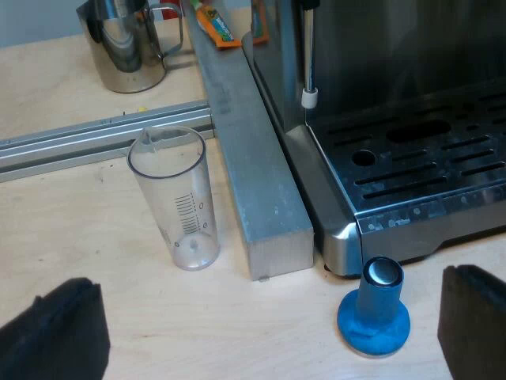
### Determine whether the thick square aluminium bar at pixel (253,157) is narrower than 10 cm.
Yes

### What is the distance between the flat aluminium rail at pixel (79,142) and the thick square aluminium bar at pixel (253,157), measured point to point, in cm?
19

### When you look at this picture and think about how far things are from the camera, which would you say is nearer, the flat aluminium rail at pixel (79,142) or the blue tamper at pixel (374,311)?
blue tamper

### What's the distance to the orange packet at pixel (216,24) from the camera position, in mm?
537

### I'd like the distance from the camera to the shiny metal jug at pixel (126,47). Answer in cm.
54

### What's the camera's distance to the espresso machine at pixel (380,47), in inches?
15

